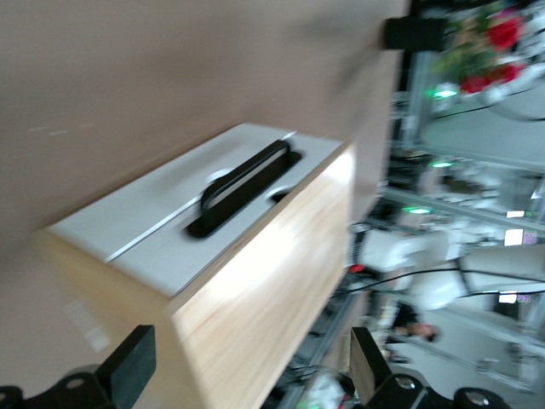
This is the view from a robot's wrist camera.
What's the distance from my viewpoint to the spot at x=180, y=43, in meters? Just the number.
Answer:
0.434
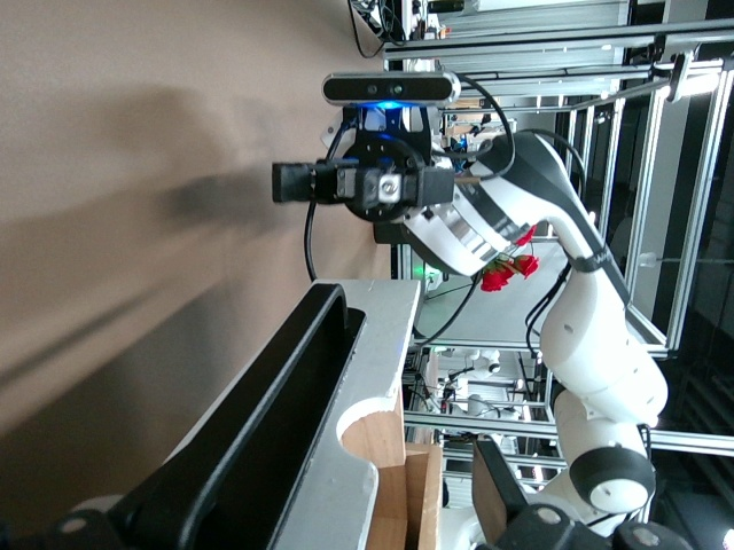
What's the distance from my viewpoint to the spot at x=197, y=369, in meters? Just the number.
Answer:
0.392
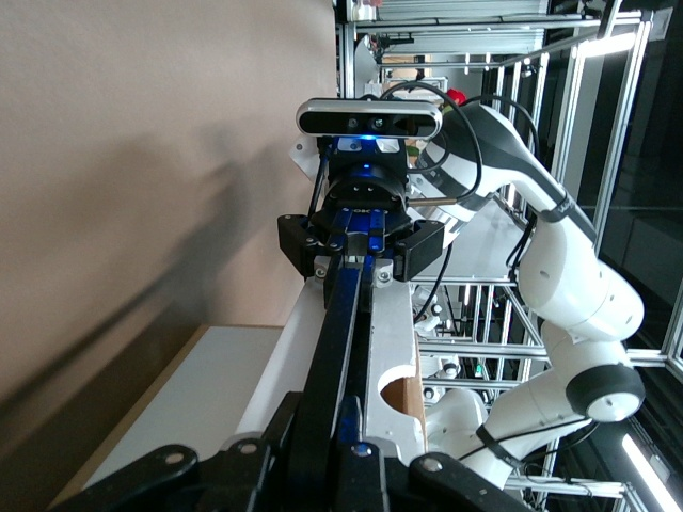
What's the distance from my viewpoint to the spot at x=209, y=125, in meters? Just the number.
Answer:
0.422
